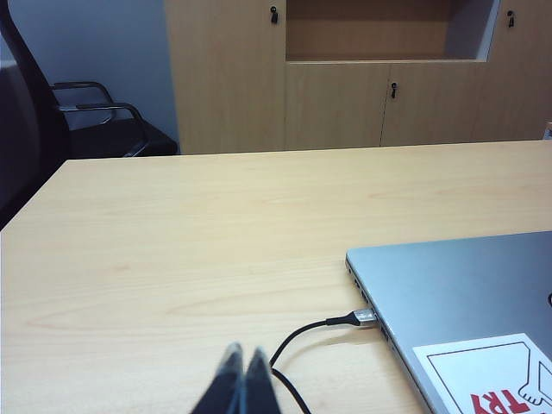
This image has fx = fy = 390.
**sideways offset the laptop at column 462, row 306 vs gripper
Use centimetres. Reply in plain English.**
I need to move sideways to line up with the laptop at column 462, row 306, and the move is 15.4 cm right.

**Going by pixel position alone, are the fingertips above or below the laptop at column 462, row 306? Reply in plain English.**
The fingertips appear below the laptop at column 462, row 306 in the camera image.

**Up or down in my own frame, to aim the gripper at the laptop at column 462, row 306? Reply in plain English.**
For pointing at the laptop at column 462, row 306, the required vertical shift in the end effector's frame is down.

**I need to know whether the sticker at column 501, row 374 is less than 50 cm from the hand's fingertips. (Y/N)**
Y.

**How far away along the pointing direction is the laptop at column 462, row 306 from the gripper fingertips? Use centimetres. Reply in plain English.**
Depth-wise, along the approach, the laptop at column 462, row 306 lies in front of the fingers by 18.0 cm.

